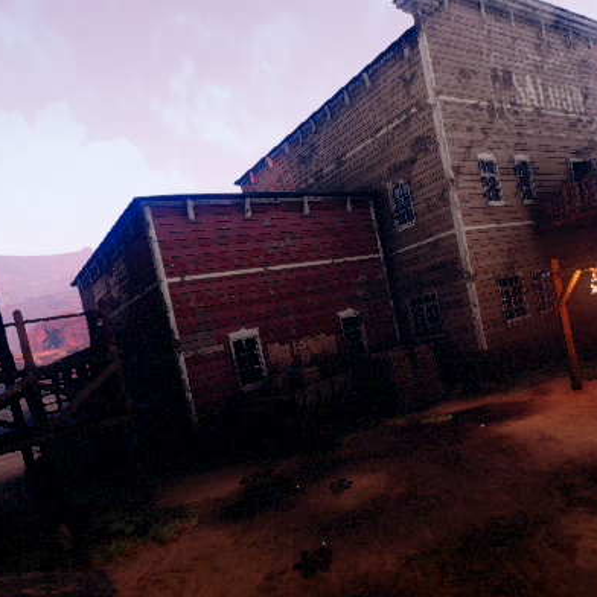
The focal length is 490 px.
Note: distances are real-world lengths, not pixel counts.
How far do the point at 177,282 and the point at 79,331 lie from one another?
188 ft

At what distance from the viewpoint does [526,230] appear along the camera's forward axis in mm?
17351

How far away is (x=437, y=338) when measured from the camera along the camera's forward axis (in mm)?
16429

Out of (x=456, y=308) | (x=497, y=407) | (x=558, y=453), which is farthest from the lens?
(x=456, y=308)

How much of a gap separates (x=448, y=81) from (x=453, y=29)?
186cm

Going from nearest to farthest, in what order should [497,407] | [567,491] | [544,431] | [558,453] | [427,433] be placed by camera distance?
[567,491] → [558,453] → [544,431] → [427,433] → [497,407]

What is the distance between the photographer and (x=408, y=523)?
641 centimetres

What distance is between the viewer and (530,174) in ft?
59.1

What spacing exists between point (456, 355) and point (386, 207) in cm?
573

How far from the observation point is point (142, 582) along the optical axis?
20.3 ft

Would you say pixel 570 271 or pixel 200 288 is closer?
pixel 570 271

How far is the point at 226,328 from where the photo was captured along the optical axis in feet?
44.7

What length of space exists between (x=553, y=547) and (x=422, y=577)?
149 centimetres

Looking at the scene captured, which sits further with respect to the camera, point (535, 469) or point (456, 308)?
point (456, 308)

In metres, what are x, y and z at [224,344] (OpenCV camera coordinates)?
(-2.06, 1.35, 13.49)

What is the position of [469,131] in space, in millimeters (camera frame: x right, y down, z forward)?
(5450, -5170, 16447)

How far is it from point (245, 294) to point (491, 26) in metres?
12.7

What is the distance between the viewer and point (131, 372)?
16.6 metres

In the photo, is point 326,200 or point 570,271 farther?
point 326,200

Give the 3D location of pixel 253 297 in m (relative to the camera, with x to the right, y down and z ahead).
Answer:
(-1.31, 0.05, 14.28)

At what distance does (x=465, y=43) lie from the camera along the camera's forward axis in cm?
1704

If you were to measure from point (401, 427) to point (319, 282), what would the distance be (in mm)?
5489

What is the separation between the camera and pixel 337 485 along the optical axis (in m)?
8.70
